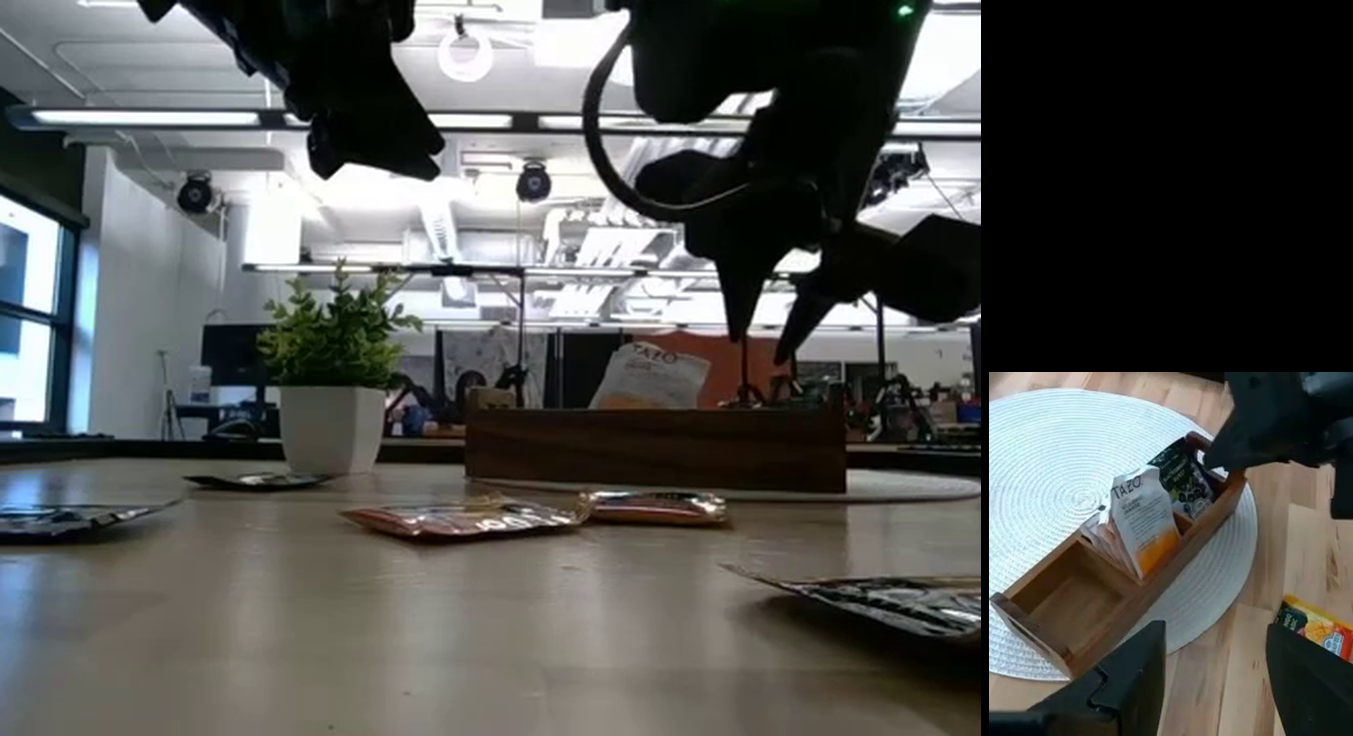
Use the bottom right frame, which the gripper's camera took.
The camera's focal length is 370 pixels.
In which lateral direction, left or right, does the white-and-orange tea sachet @ (x=1145, y=505) sit relative to the gripper? Tell me briefly.
Left, as far as I can tell.
I'd like to know the vertical offset, gripper frame, from my fingers' line to the white-and-orange tea sachet @ (x=1145, y=505). Tell me briefly.
About 0.9 centimetres up.
I need the approach-axis distance from the fingertips to the white-and-orange tea sachet @ (x=1145, y=505). Tell me briefly.
20.2 centimetres more.
